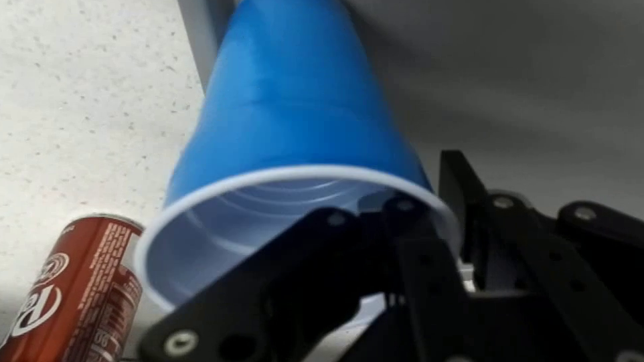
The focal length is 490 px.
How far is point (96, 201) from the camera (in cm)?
29.2
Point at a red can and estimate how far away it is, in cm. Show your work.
Position in the image: (65, 340)
Opposite edges: (33, 285), (127, 336)
Apparent size = √((127 − 33)² + (336 − 285)²) = 107 px
Physical size ≈ 5.6 cm
Depth = focal length × physical size / apparent size = 490 × 5.6 / 107 = 25.6 cm
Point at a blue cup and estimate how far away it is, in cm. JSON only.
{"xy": [297, 55], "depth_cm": 15.7}
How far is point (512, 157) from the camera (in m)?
0.277
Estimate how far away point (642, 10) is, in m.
0.226
